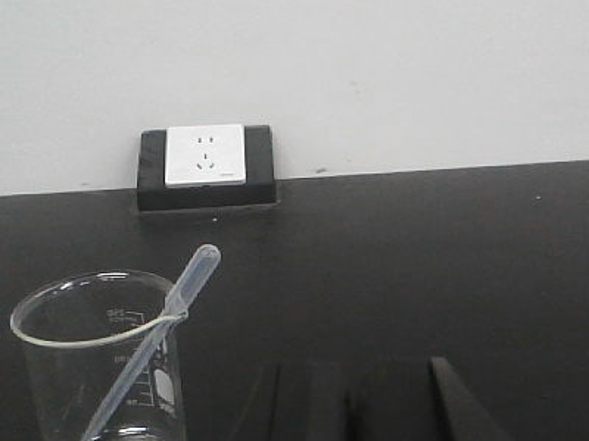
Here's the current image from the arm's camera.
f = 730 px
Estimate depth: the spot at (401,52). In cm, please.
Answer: 82.3 centimeters
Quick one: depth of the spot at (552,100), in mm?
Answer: 844 millimeters
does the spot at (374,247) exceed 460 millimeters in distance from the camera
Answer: Yes
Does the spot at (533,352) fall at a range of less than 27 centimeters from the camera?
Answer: No
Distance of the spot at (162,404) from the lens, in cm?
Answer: 36.5 centimeters
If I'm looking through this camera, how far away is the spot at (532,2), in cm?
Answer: 80.5 centimeters
